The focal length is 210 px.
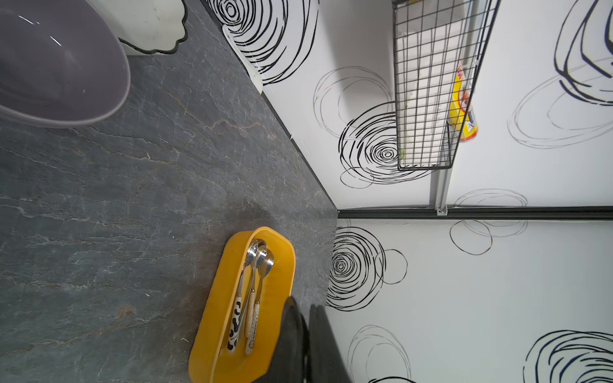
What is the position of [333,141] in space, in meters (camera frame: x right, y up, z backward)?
(0.086, 0.147, -0.640)

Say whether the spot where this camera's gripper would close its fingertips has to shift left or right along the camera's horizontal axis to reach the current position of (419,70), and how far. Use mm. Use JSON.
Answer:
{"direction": "right", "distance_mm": 134}

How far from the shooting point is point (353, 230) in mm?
931

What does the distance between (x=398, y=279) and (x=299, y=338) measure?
805mm

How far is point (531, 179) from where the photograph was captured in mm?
595

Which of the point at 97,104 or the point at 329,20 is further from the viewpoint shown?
the point at 329,20

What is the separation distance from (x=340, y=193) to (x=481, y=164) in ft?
1.45

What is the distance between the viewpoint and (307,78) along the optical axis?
1.626ft

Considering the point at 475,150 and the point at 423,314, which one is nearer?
the point at 475,150

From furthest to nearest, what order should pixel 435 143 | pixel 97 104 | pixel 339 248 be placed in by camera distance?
pixel 339 248 → pixel 435 143 → pixel 97 104

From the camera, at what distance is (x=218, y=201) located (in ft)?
1.23

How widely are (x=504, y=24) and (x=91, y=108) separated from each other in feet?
1.85

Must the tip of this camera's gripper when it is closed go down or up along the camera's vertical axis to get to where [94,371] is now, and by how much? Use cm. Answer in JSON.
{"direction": "down", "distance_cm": 12.4}

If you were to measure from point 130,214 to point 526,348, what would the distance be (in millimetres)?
911

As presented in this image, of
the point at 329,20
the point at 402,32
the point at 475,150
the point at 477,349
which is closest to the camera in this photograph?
the point at 402,32

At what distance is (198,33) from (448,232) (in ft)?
2.90

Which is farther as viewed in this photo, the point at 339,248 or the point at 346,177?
the point at 339,248

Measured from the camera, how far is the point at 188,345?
0.32 m

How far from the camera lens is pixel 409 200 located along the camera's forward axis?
826mm

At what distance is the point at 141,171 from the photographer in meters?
0.27

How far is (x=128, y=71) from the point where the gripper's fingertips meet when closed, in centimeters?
26.0

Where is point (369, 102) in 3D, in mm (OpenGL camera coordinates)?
(158, 206, -519)

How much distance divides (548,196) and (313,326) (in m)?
0.91

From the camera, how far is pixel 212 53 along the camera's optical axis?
0.38 metres

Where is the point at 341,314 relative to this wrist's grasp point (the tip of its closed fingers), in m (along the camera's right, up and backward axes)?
(0.136, -0.365, -0.694)

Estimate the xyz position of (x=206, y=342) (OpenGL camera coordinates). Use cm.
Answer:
(-14.0, -19.8, -30.5)

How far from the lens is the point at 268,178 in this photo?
1.655 ft
